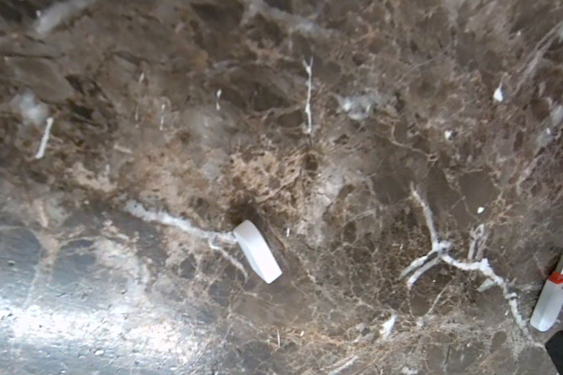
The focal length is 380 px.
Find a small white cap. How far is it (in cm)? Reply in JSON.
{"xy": [250, 240], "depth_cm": 14.0}
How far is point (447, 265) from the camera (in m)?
0.212
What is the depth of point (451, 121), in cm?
17.4
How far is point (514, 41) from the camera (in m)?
0.170
